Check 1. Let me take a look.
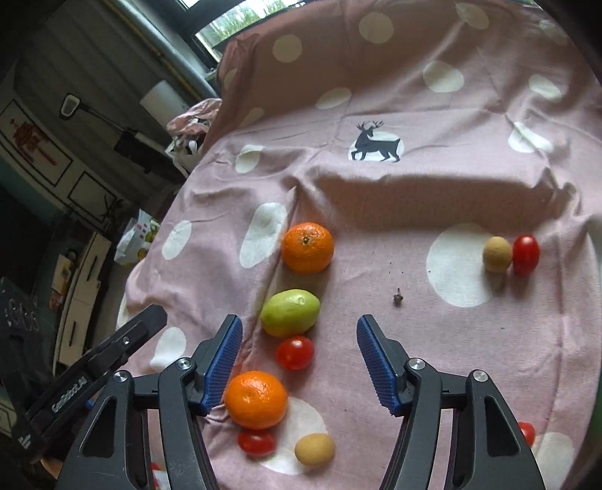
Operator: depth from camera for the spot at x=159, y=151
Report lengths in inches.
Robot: Roughly 39.3 inches
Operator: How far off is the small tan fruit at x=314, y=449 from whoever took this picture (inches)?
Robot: Roughly 4.4 inches
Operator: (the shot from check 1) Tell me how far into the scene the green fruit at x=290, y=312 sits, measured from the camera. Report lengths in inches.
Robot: Roughly 6.4 inches
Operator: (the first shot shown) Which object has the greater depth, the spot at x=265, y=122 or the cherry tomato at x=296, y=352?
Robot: The spot at x=265, y=122
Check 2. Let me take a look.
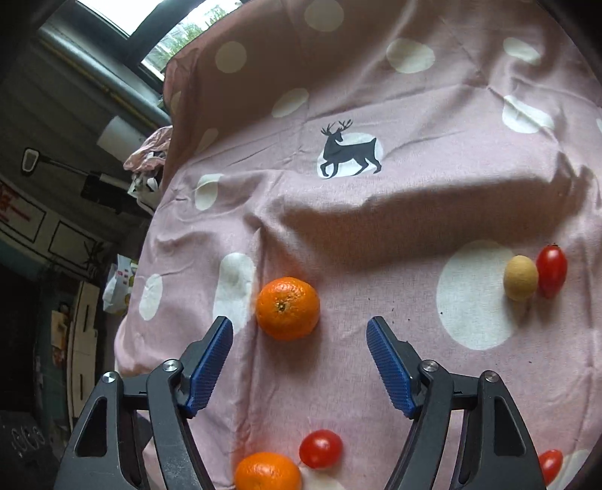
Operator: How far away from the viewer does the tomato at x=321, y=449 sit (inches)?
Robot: Roughly 4.0 inches
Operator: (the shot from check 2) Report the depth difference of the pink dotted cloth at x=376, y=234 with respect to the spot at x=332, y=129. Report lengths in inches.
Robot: Roughly -3.2 inches
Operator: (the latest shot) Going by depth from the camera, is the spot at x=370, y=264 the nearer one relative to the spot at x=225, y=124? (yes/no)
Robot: Yes
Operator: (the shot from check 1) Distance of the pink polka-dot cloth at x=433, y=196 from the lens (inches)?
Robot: Roughly 6.4 inches
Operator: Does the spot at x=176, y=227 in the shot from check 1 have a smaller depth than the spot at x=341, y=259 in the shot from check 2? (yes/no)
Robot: No
